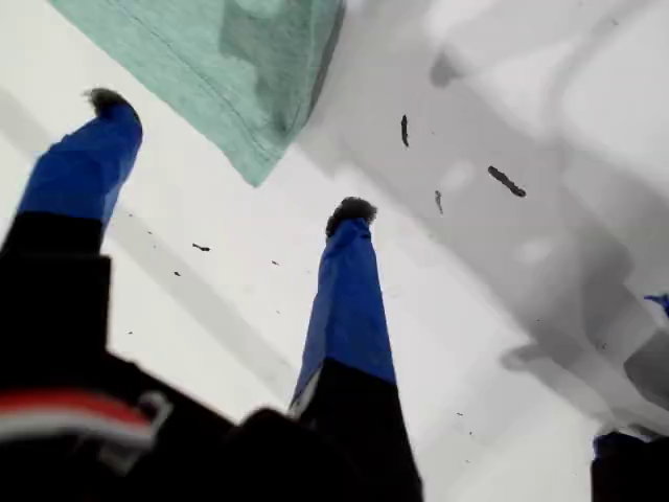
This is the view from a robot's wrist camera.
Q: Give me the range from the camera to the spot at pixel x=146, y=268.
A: It's 284 millimeters away.
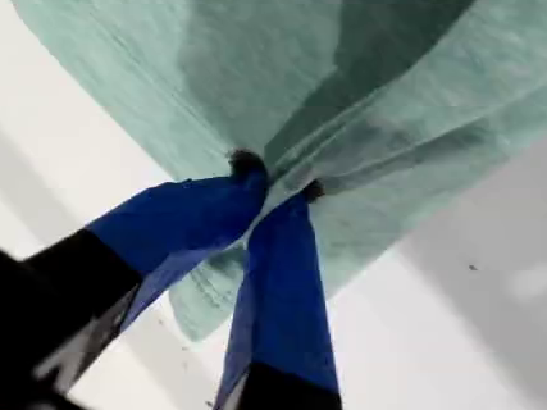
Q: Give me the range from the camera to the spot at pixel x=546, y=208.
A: It's 146 millimeters away.
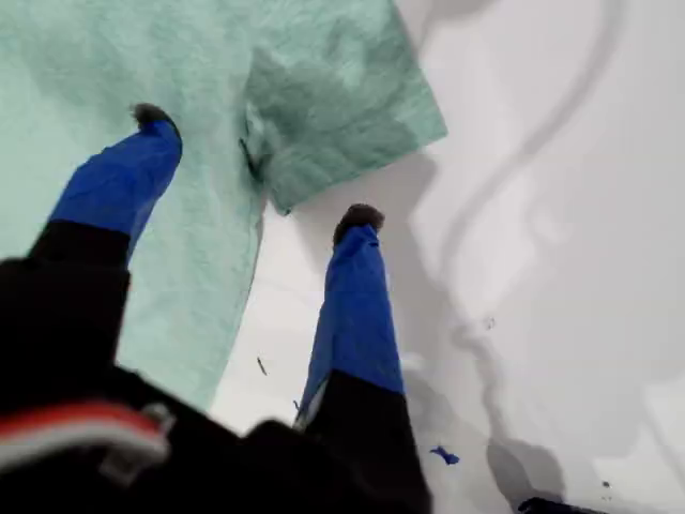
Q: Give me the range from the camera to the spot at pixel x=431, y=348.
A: It's 252 millimeters away.
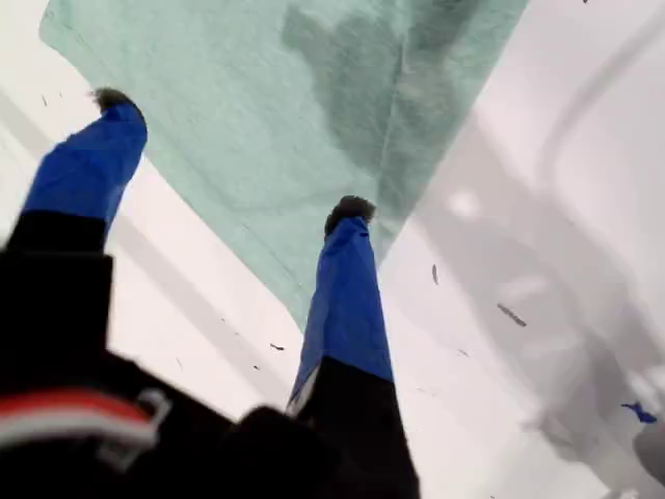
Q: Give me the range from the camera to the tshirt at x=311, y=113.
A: It's 246 millimeters away.
